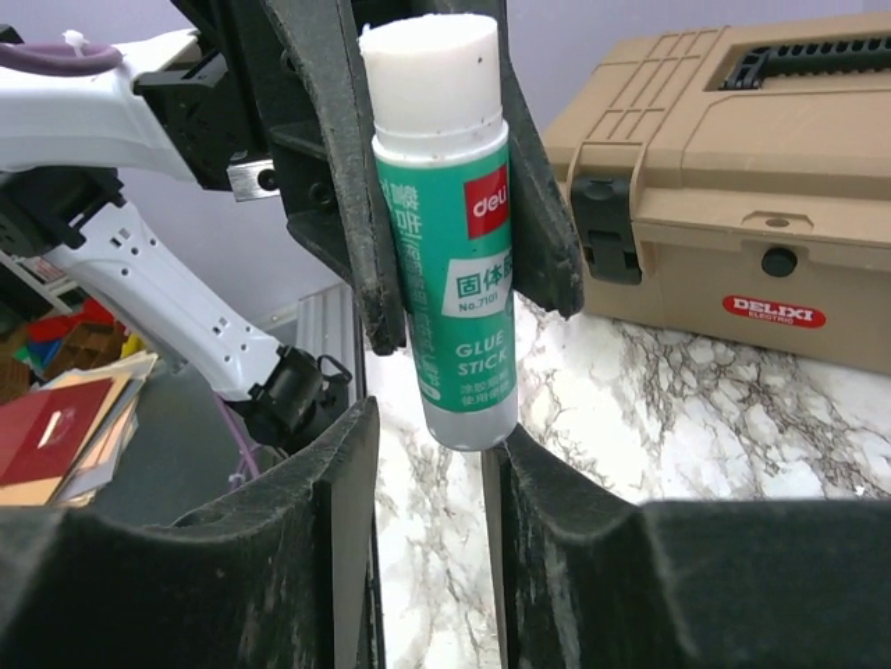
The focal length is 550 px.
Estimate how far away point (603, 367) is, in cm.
56.9
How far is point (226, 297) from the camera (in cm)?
82.2
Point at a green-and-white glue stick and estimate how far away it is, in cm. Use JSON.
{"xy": [432, 66], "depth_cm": 6.4}
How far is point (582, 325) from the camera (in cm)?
61.5
